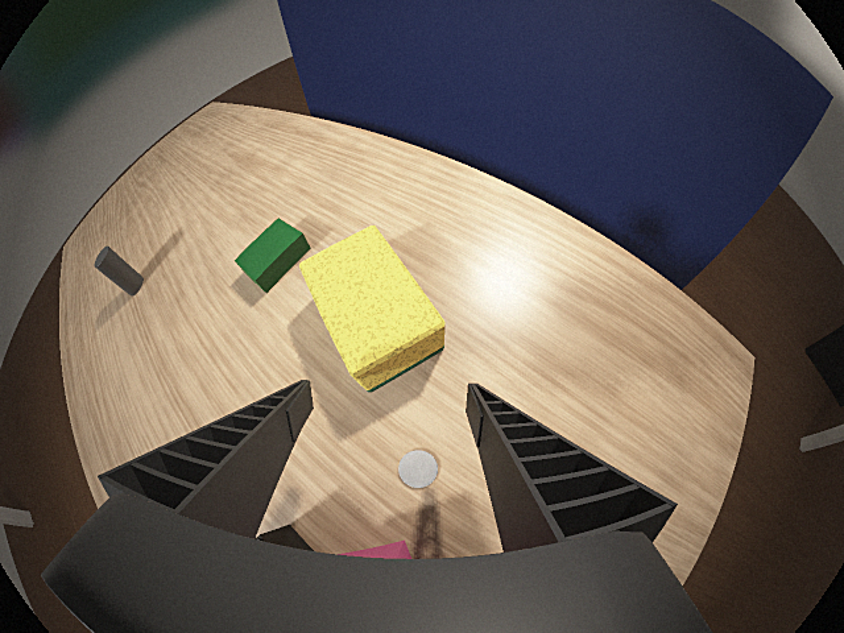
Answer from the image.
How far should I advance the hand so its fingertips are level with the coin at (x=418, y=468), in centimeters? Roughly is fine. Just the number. 2
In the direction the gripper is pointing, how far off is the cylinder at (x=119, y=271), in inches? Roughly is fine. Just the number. 4
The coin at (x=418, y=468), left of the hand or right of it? right
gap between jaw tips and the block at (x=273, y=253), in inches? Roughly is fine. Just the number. 6
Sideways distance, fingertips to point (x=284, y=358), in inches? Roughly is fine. 3 to the left
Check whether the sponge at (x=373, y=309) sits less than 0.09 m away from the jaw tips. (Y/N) Y
